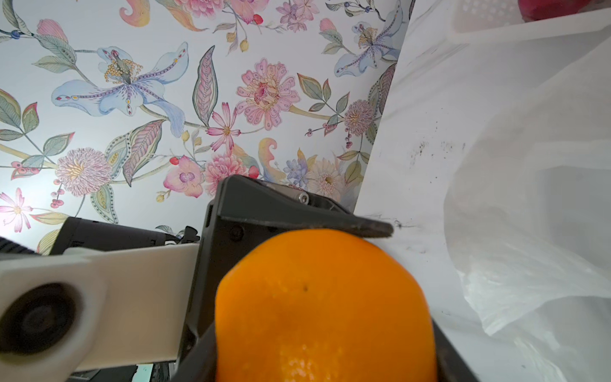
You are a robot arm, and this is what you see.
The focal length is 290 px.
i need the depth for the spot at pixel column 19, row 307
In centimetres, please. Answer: 10.0
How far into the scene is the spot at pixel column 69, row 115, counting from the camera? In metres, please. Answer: 0.580
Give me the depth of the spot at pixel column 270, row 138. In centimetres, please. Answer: 71.0
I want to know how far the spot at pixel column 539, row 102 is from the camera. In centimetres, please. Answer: 13.7
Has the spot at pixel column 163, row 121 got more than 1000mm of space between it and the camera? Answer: No.
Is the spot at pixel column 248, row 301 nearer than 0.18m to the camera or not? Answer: Yes.
